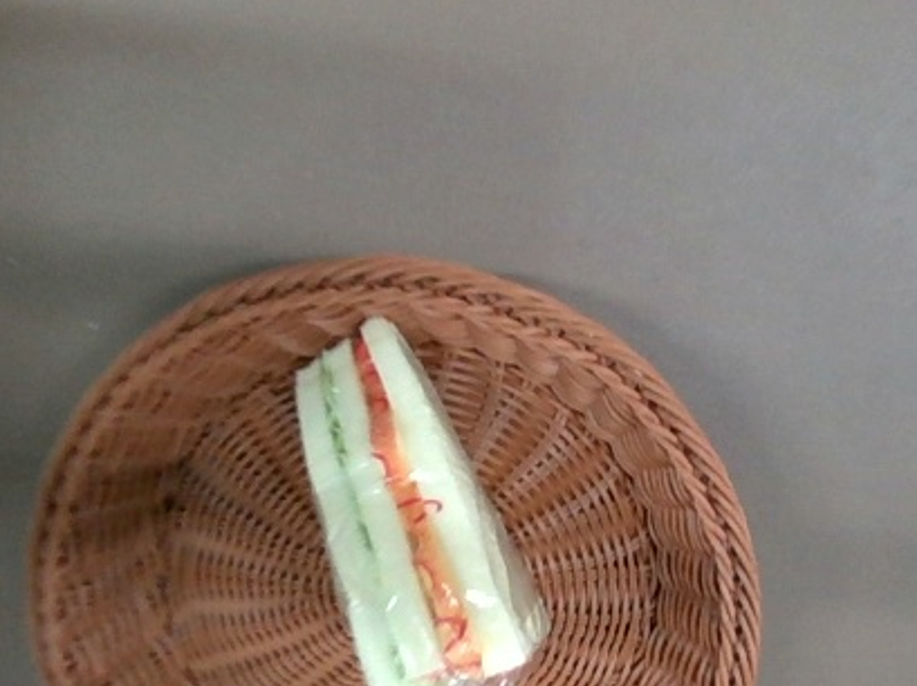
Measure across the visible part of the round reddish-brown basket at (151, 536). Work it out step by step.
Actual size: about 28.8 cm
Opposite edges: (30, 598), (761, 598)
Size in pixels = 761 - 30 = 731 px
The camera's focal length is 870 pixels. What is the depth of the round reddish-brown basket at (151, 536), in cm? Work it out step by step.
Distance = focal length * actual size / size in pixels = 870 * 28.8 / 731 = 34.3 cm
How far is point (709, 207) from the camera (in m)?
0.361
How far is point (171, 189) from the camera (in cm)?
36.1
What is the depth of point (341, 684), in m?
0.389
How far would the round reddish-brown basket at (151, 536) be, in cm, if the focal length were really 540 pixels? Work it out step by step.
Distance = focal length * actual size / size in pixels = 540 * 28.8 / 731 = 21.3 cm
